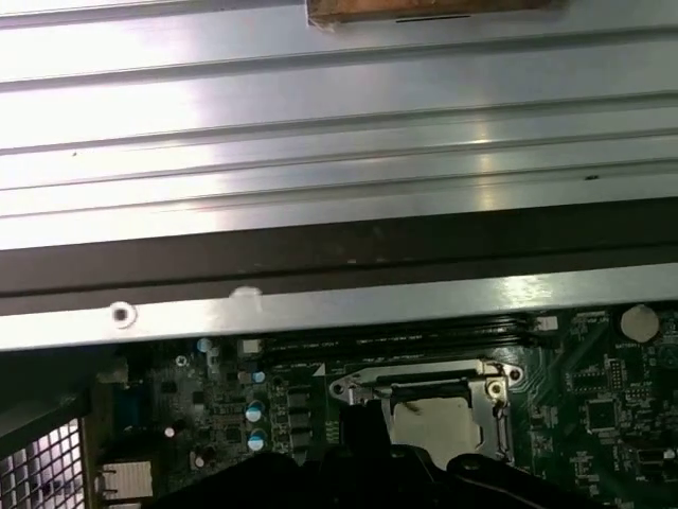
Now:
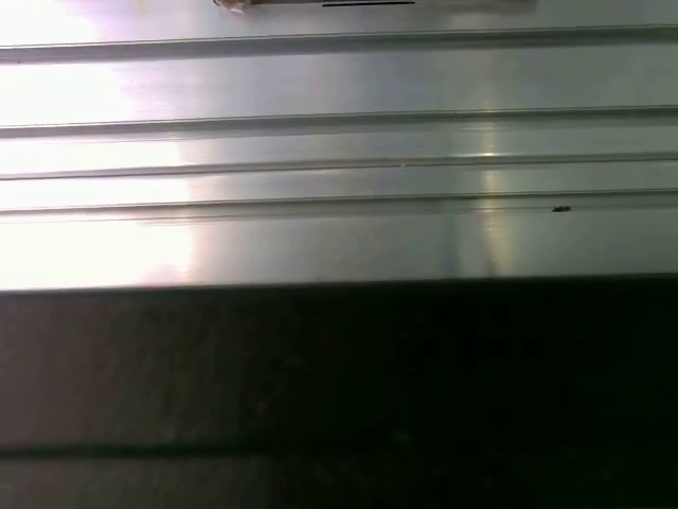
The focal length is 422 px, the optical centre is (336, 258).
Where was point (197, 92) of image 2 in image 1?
[295, 98]
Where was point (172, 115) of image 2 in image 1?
[275, 117]
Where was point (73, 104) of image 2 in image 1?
[194, 113]
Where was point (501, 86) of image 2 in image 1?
[539, 81]
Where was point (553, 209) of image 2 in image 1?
[584, 178]
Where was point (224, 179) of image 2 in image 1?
[320, 168]
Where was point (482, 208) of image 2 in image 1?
[527, 180]
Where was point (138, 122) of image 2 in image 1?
[248, 125]
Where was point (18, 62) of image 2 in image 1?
[147, 81]
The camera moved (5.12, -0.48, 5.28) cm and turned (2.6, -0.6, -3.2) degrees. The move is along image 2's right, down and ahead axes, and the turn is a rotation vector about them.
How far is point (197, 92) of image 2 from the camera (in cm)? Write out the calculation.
Match in image 1: (295, 98)
Lens distortion: small
With the camera's turn undone = (295, 98) rotated by (-2.6, 0.6, 3.2) degrees = (308, 118)
Parallax in x = 308 − 197 = 111 px
Pixels from centre = 308 − 336 = -28 px
Depth = (focal length × move right − pixels from centre × move ahead) ÷ parallax = (422 × 5.12 − (-28) × 5.28) ÷ 111 = (2160.64 − (-147.84)) ÷ 111 = 2308.48 ÷ 111 = 20.8 cm
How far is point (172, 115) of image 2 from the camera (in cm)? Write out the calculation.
Match in image 1: (275, 117)
Lens distortion: small
With the camera's turn undone = (275, 117) rotated by (-2.6, 0.6, 3.2) degrees = (288, 135)
Parallax in x = 288 − 172 = 116 px
Pixels from centre = 288 − 336 = -48 px
Depth = (focal length × move right − pixels from centre × move ahead) ÷ parallax = (422 × 5.12 − (-48) × 5.28) ÷ 116 = (2160.64 − (-253.44)) ÷ 116 = 2414.08 ÷ 116 = 20.8 cm
